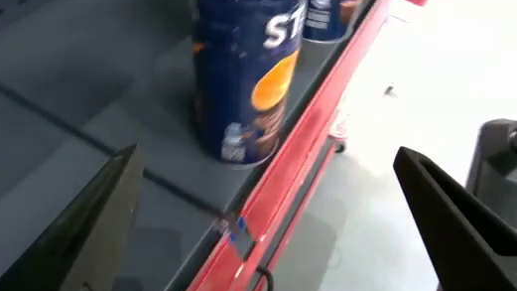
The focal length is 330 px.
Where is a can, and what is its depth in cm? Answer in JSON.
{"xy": [248, 18], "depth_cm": 16.6}
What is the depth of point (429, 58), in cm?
181.1
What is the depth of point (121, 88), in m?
0.29
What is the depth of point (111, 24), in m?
0.34
